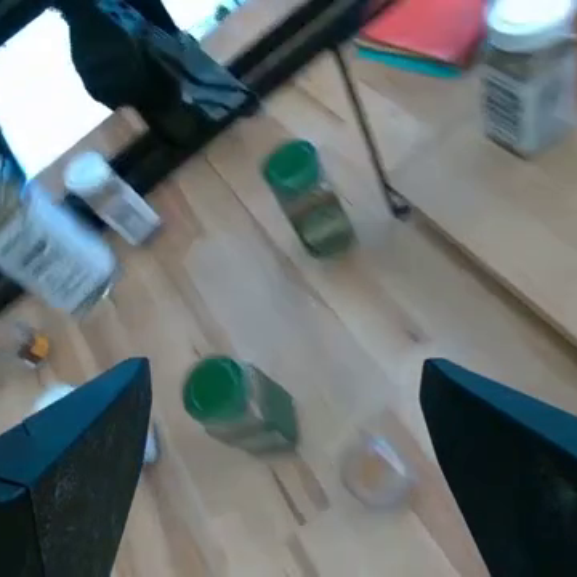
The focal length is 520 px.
With x increasing toward the image's left edge, which of the white cap at pixel column 539, row 31 or the white-capped jar at pixel column 40, row 246 has the smaller x?
the white cap
To close the gap between the white-capped jar at pixel column 40, row 246 and the green-labelled jar at pixel column 239, row 403 by moving only the white-capped jar at pixel column 40, row 246, which way should the arm slide it in the image, left or right?
right
Shifting my gaze from the green-labelled jar at pixel column 239, row 403 to the white cap at pixel column 539, row 31 in this shot, do my eyes move right or left?
right
